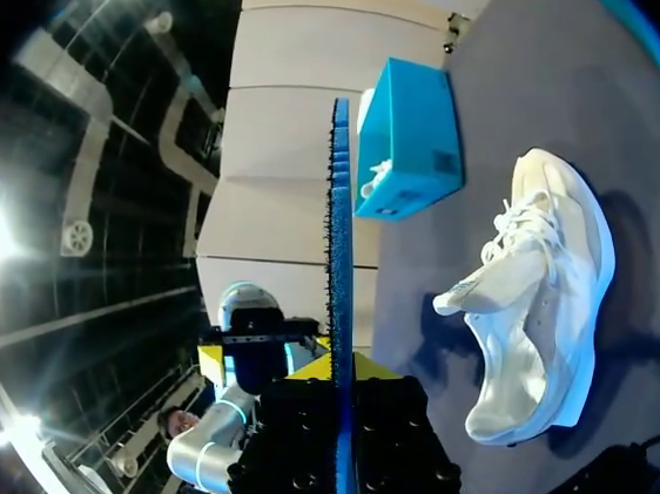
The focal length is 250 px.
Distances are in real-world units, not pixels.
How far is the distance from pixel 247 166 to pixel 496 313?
6.813ft

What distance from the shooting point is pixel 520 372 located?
0.164m

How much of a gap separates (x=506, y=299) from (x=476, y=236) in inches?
10.76

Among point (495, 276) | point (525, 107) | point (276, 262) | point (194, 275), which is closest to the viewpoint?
point (495, 276)

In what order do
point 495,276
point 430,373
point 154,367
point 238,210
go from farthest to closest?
point 154,367, point 238,210, point 430,373, point 495,276

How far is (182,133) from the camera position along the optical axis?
13.062 ft

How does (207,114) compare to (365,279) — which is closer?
(365,279)

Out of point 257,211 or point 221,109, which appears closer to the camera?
point 257,211

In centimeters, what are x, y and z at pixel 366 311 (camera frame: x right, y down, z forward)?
(28.2, 49.5, 183.7)

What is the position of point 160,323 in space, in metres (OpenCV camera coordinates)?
(-3.667, 1.547, 4.201)

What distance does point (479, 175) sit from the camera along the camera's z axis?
34.1cm

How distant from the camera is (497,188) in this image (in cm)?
29.7

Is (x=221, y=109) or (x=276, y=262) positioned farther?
(x=221, y=109)

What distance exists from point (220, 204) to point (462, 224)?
183.4cm

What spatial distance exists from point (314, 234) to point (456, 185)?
55.28 inches

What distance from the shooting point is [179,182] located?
4.315 m

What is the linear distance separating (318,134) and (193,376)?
6.393 meters

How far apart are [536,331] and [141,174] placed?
4.863 metres

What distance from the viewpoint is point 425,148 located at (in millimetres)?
390

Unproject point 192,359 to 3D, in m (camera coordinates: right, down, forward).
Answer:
(-3.664, 2.854, 5.246)

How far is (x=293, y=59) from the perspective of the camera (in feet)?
5.259

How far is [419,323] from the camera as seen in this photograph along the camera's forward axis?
53.3 cm

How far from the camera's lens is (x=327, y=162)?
1928 millimetres
